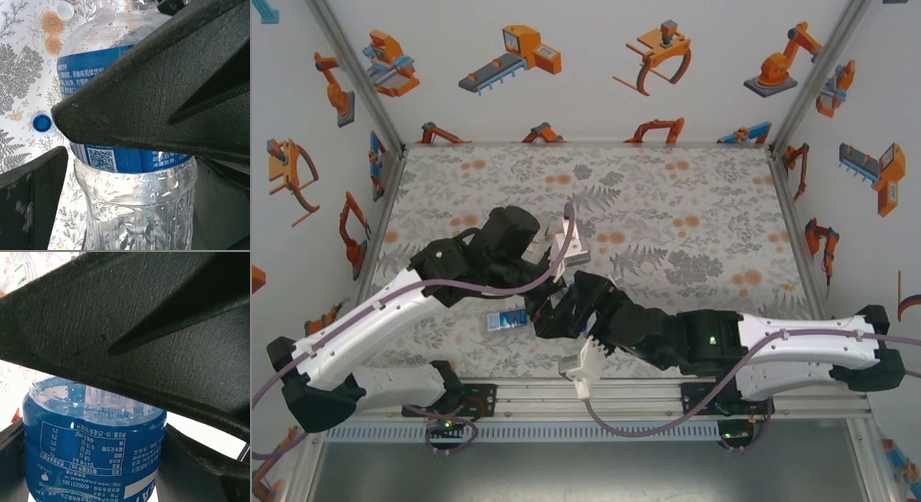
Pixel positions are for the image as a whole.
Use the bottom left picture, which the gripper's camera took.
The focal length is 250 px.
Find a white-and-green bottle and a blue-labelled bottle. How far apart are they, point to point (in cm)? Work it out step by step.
White-and-green bottle: pixel (0, 259), depth ≈ 36.7 cm
Blue-labelled bottle: pixel (95, 455), depth ≈ 9.2 cm
Difference in the image plane ≈ 25.5 cm
Depth difference = 36.7 − 9.2 = 27.5 cm
Distance = √(difference in the image plane² + depth difference²) = √(25.5² + 27.5²) = 37.5 cm
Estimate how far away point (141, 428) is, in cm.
9.4
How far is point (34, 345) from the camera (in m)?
0.07
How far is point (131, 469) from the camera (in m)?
0.10
